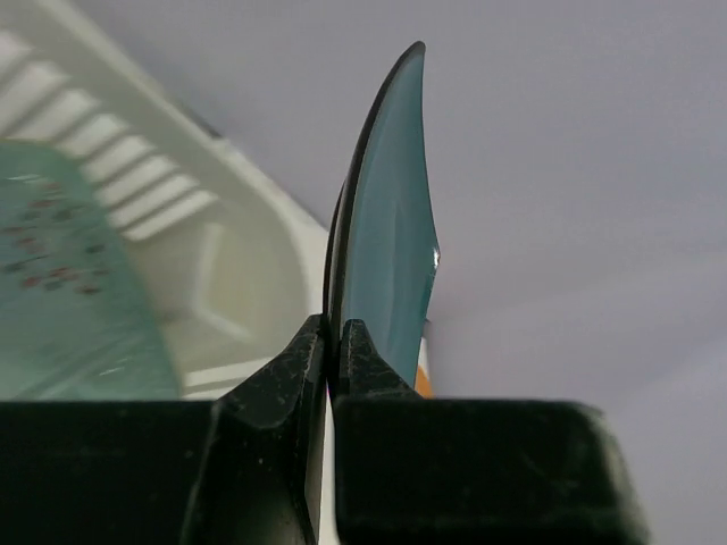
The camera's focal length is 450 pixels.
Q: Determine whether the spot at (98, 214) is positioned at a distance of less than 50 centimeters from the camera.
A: yes
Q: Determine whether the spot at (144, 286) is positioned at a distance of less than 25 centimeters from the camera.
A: no
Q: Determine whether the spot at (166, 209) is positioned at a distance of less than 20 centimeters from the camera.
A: no
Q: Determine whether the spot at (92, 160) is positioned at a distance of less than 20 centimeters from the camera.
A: no
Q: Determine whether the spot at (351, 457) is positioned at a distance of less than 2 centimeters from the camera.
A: no
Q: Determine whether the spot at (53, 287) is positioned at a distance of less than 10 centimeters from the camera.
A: no
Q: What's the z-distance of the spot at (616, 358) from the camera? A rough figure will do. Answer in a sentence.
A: It's about 91 centimeters away.
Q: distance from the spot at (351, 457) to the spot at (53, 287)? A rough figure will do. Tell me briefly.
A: About 32 centimeters, straight-line.
